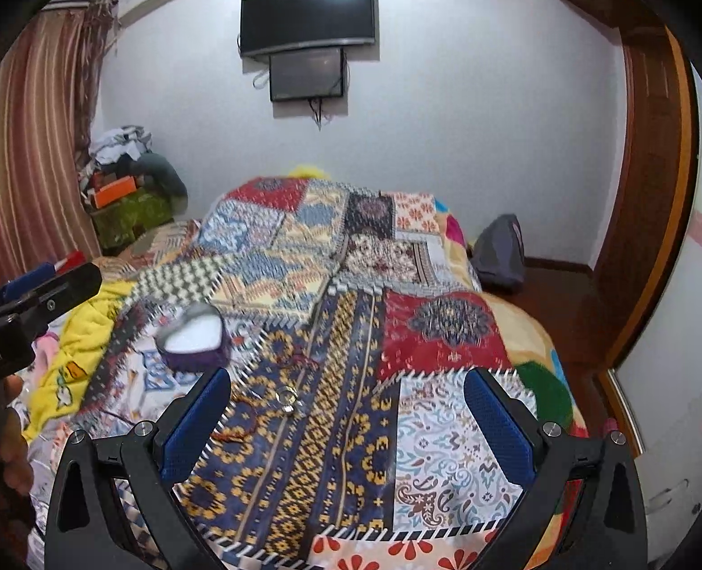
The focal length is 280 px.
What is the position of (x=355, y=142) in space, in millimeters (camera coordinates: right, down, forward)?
(29, -783, 1381)

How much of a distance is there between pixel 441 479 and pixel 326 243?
2.019ft

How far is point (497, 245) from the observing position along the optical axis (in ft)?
4.548

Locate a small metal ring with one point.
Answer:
[288,395]

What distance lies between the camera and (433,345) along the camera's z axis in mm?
292

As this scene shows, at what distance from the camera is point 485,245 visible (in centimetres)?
144.3

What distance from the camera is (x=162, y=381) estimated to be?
264mm

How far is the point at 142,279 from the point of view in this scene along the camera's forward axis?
0.469 metres

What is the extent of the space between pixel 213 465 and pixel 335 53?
1.583 m

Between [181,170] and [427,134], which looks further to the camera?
[181,170]

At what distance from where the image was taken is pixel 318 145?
140.8 cm

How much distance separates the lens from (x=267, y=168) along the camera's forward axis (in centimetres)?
149.8

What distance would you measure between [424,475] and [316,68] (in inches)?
61.87

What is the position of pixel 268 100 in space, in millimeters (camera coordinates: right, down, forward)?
(-454, -1038, 1260)

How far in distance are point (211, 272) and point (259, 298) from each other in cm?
11.7

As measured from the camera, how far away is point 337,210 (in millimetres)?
788

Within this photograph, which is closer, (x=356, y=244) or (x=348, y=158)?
(x=356, y=244)

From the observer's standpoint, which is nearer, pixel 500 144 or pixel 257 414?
pixel 257 414
